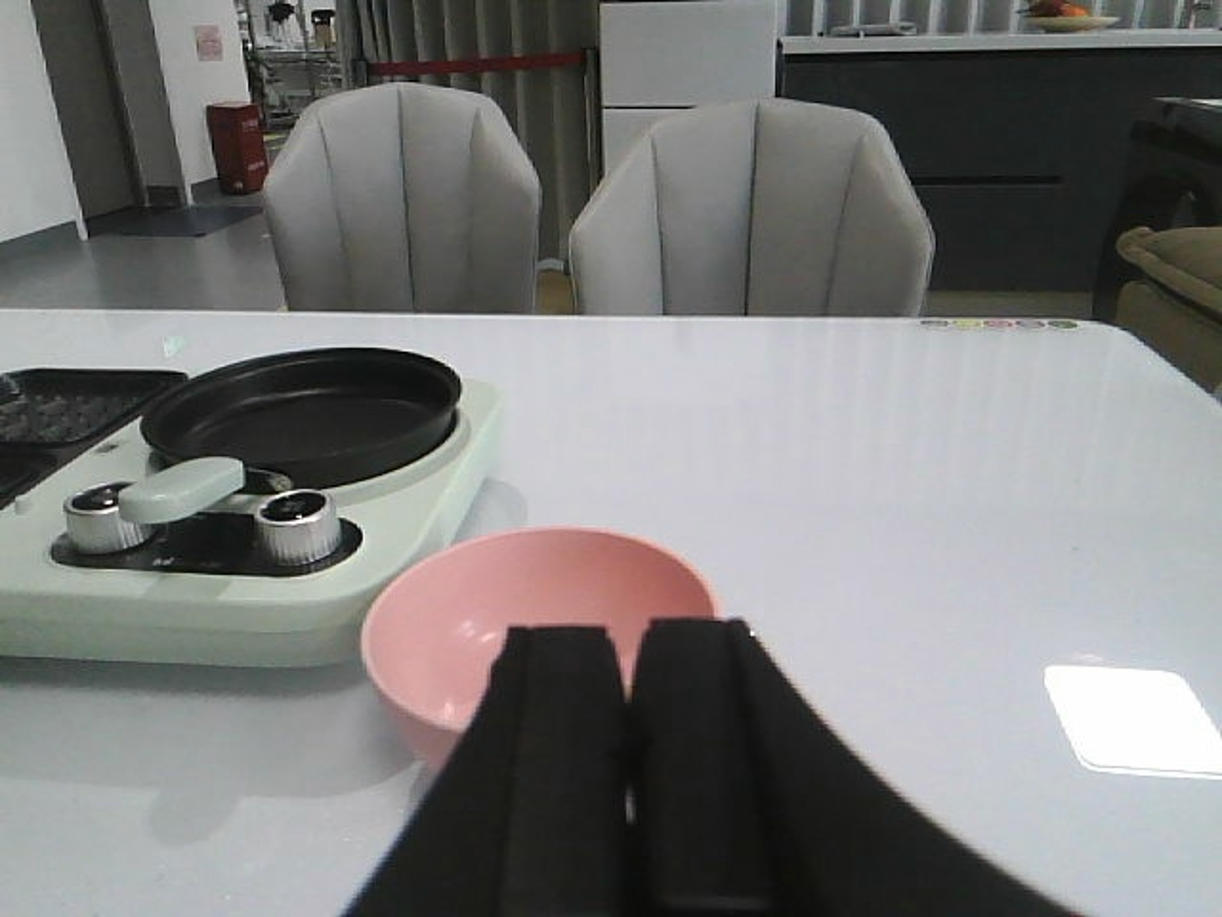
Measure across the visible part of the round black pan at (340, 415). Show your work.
Actual size ~ 16.3 cm
Opposite edges: (144, 417), (455, 417)
Apparent size = 455 - 144 = 311 px
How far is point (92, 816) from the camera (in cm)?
34.6
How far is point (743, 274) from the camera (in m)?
1.340
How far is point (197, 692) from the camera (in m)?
0.408
